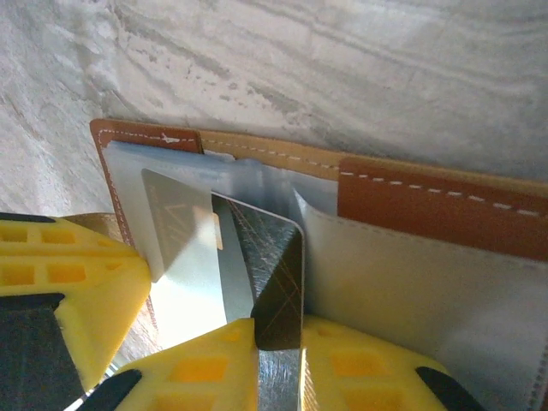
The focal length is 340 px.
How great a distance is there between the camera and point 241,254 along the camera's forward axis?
8.4 cm

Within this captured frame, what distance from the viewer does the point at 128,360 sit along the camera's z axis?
9.32 inches

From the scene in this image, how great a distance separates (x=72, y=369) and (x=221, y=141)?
0.079 meters

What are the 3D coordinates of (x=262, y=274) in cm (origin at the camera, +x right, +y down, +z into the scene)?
(-0.3, 1.7, 8.1)

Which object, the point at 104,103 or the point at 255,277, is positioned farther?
the point at 104,103

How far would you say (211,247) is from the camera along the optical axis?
0.301ft

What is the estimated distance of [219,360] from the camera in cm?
6.9

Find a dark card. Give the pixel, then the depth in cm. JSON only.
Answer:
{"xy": [272, 257], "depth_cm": 7.8}

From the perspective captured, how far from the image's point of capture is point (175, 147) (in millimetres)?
96

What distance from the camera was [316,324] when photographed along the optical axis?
3.22 inches

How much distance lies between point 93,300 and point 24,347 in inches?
0.73

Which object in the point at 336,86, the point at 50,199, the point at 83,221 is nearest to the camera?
the point at 336,86

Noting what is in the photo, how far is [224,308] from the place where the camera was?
3.93 inches

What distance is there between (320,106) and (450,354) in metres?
0.055

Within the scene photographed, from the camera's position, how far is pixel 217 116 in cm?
8.6

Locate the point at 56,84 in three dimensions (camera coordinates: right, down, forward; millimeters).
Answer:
(-89, -49, 134)

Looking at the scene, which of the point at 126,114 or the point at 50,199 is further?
the point at 50,199

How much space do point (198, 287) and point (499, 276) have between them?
8.1 cm
